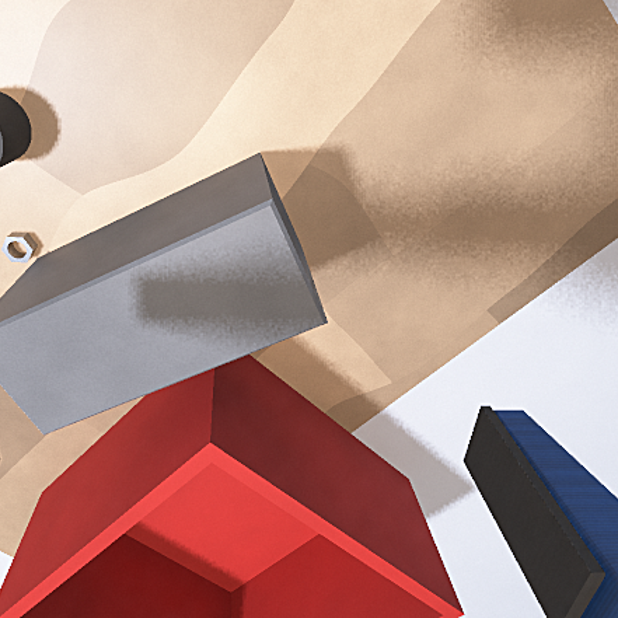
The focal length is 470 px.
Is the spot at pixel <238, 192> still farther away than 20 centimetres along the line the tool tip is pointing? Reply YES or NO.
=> NO
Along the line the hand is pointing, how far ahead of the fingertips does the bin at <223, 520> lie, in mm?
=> 129 millimetres
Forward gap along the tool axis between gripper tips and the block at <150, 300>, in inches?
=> 2.4 inches
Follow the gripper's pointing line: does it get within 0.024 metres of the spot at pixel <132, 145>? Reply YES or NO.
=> NO
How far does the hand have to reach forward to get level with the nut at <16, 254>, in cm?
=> 13.1 centimetres
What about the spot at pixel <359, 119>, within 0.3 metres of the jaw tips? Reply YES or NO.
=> YES
